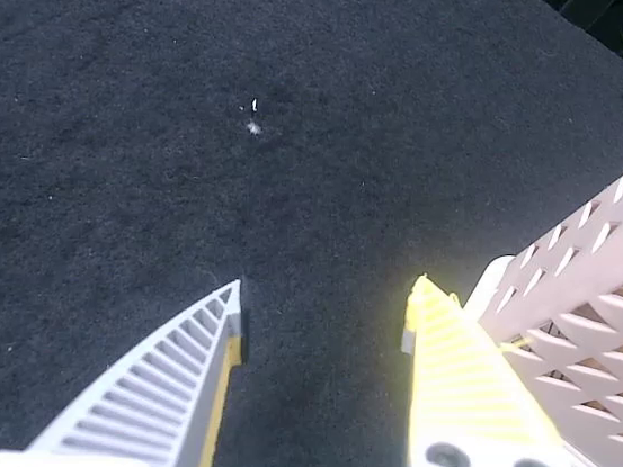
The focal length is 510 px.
the depth at point x=417, y=2 (centimeters)?
Answer: Approximately 32.4 cm.
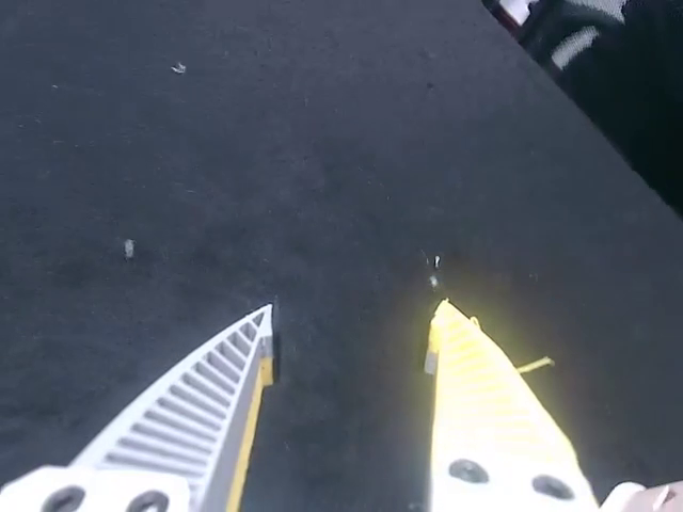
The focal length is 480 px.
the depth at point x=58, y=484 (centimeters)?
Answer: Approximately 6.9 cm.
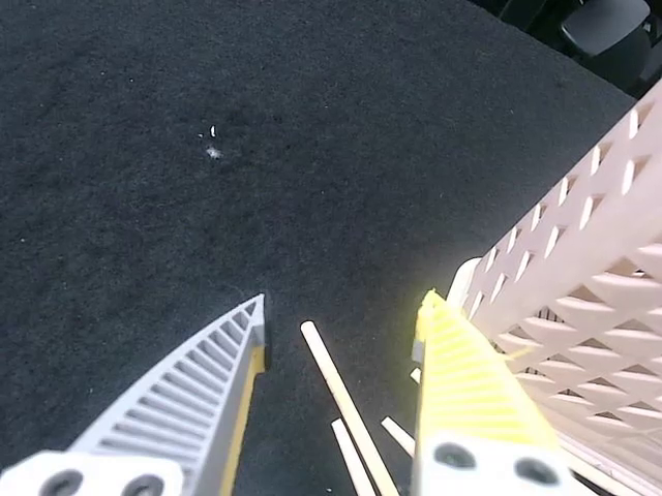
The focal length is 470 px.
the depth at point x=425, y=402 (centimeters)?
Answer: Approximately 9.5 cm.
